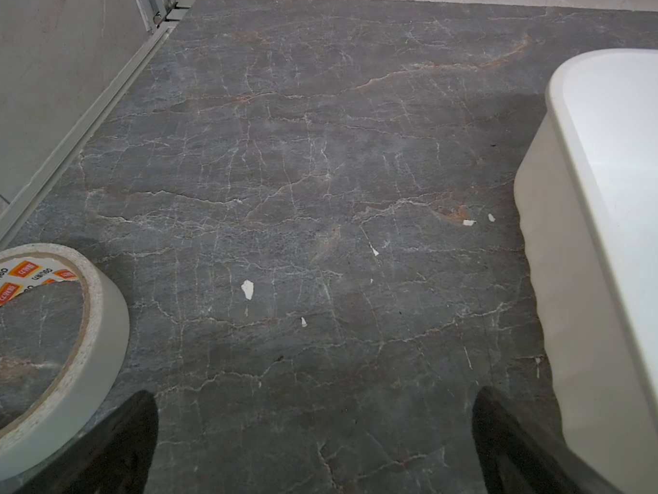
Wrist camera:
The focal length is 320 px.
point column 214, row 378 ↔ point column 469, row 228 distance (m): 0.156
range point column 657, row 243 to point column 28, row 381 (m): 0.327
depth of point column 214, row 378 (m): 0.150
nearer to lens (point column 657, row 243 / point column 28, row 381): point column 28, row 381
